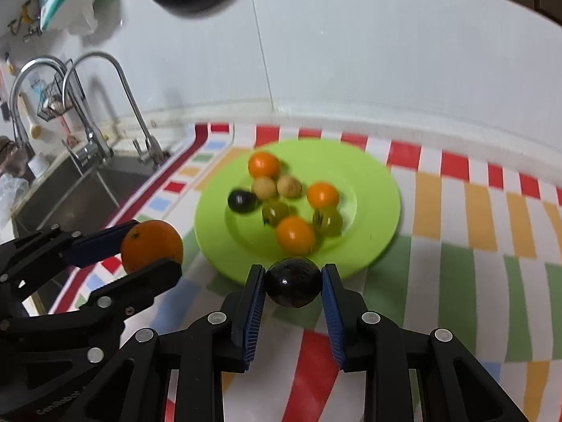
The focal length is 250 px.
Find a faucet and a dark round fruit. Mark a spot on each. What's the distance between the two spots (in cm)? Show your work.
Faucet: at (154, 151), depth ≈ 39.9 cm
Dark round fruit: at (292, 281), depth ≈ 10.9 cm
Difference in the image plane ≈ 29.1 cm
Depth difference = 39.9 − 10.9 = 29.0 cm
Total distance = √(difference in the image plane² + depth difference²) = √(29.1² + 29.0²) = 41.1 cm
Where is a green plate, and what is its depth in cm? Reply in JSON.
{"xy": [234, 241], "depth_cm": 23.4}
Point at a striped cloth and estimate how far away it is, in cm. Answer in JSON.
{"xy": [494, 256], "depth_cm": 18.4}
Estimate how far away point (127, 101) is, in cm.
47.0
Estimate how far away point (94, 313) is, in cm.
6.5
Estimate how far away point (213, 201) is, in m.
0.273
